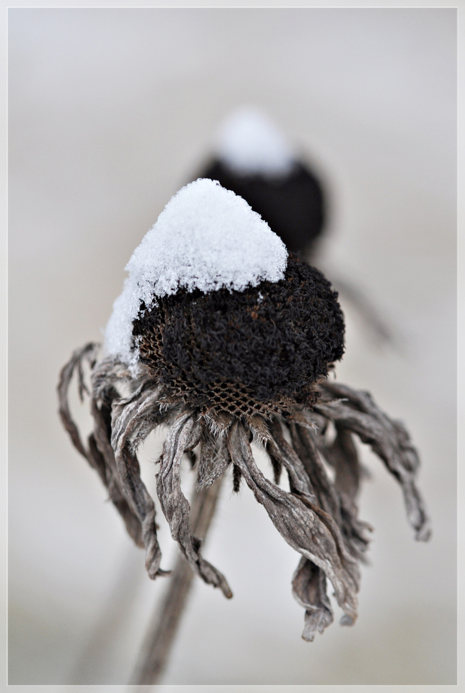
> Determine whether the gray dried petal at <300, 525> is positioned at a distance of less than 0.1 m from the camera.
Yes
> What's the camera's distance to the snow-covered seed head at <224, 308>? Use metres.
About 0.050 m
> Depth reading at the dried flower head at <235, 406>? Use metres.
About 0.054 m
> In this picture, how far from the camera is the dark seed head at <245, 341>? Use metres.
About 0.049 m
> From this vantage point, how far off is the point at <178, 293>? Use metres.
About 0.051 m
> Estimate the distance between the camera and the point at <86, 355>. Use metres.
About 0.067 m
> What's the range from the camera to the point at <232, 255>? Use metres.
About 0.050 m
